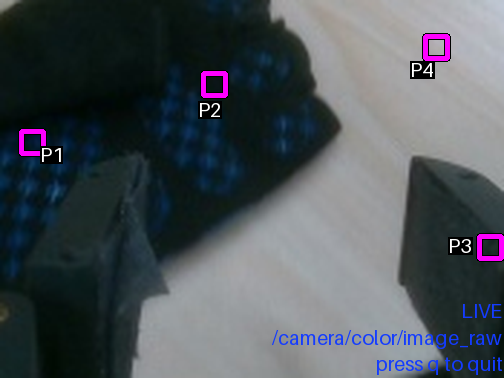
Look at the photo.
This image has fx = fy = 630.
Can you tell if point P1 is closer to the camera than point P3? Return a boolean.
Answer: false
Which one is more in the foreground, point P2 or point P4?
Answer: point P2
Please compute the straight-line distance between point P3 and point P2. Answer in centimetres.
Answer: 10.8
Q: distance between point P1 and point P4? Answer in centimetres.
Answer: 12.4
